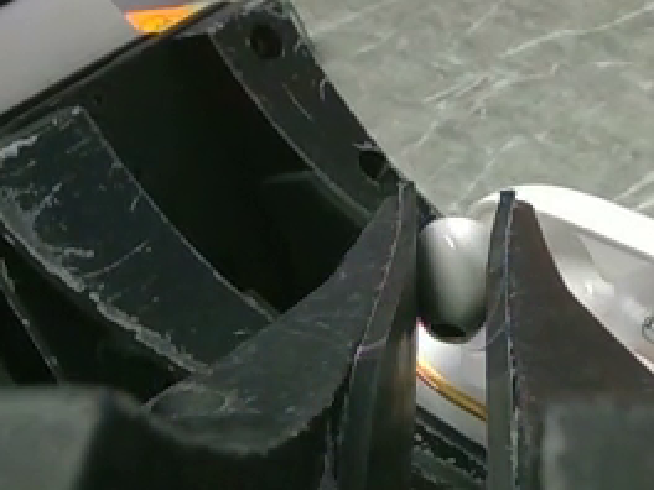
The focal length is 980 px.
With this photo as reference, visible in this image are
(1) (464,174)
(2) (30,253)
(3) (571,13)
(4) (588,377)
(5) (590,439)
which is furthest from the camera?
(3) (571,13)

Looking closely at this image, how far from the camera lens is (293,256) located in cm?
20.4

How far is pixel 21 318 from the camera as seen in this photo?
16.5 cm

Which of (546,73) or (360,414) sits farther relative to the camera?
(546,73)

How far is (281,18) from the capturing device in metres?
0.193

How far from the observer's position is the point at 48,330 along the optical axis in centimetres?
16.5

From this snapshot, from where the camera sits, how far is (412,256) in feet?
0.444

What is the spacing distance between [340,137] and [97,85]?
45 mm

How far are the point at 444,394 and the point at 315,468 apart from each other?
0.287ft

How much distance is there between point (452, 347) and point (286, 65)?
66 mm

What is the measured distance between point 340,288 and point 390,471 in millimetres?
25

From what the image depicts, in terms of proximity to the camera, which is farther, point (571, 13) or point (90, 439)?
point (571, 13)

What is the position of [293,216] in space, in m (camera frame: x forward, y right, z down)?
(0.196, -0.006, -0.006)

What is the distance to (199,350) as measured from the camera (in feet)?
0.527

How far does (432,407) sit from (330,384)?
0.082 meters

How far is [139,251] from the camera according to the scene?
163 millimetres

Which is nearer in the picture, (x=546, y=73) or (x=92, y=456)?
(x=92, y=456)

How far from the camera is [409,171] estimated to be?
1.817 ft

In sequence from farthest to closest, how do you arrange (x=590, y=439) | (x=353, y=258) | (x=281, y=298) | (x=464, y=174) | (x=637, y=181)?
1. (x=464, y=174)
2. (x=637, y=181)
3. (x=281, y=298)
4. (x=353, y=258)
5. (x=590, y=439)

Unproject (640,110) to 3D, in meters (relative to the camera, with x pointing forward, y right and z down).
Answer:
(0.523, 0.174, -0.074)

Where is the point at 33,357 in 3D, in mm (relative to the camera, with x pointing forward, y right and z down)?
(178, -48, 18)

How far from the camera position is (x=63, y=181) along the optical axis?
16.0 cm

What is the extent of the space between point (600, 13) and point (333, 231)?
44.1cm
